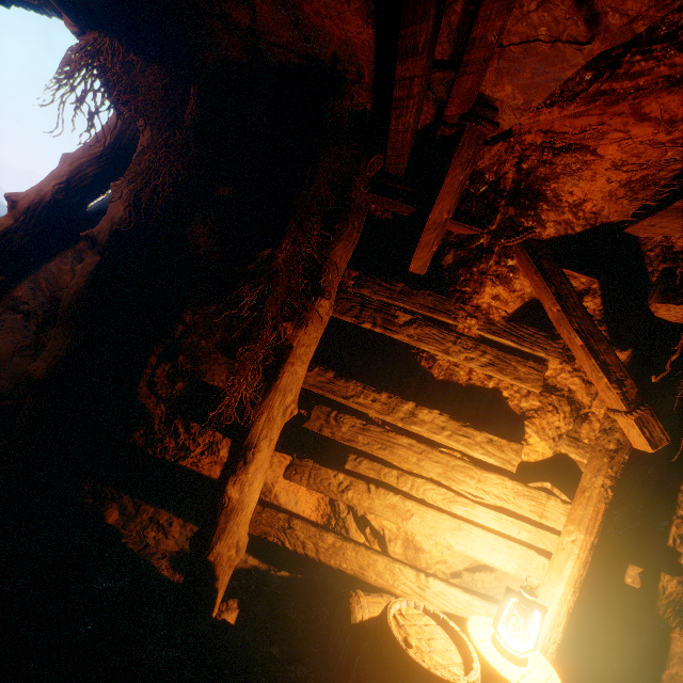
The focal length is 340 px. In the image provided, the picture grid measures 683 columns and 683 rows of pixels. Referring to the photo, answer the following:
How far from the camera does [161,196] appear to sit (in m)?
2.69

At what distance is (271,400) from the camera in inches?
107

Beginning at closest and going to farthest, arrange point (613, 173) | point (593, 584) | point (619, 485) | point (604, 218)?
1. point (613, 173)
2. point (604, 218)
3. point (619, 485)
4. point (593, 584)

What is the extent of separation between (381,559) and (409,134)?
3.32m

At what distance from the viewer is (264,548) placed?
3.65 m

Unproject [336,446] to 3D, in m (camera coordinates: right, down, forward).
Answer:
(-0.05, 1.07, 3.47)

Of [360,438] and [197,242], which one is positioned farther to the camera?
[197,242]

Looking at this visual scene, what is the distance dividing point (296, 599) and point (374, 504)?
4.71 feet

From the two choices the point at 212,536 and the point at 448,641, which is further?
the point at 212,536

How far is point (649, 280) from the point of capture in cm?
255

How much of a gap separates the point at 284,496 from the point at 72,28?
4.33 meters

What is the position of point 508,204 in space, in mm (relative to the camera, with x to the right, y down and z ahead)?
(1261, -1035, 2578)

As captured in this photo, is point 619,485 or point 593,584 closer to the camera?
point 619,485

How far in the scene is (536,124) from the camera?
212cm

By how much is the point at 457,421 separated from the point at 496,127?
2196 mm

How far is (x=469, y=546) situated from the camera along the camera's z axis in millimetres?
2875

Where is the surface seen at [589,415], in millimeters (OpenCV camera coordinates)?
(2201, 658, 3029)

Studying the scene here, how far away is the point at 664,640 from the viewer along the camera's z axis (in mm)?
3252

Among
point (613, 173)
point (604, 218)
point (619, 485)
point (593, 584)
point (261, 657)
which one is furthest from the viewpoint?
point (593, 584)

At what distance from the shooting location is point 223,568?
2736 mm

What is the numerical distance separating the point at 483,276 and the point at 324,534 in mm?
2581

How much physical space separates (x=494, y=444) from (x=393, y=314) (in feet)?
4.61

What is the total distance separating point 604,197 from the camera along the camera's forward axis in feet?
7.72
